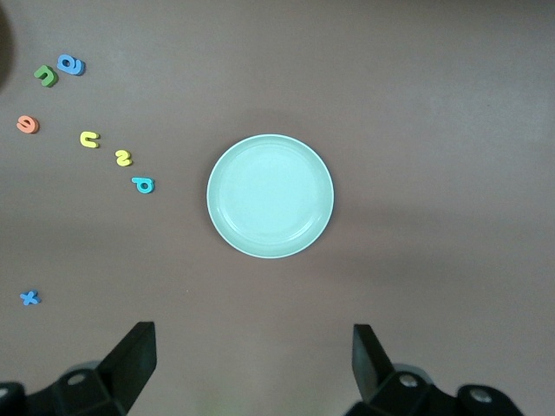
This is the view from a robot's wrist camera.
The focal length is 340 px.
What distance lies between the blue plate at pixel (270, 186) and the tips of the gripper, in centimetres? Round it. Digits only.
39
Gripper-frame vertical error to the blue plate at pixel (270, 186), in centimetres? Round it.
5 up
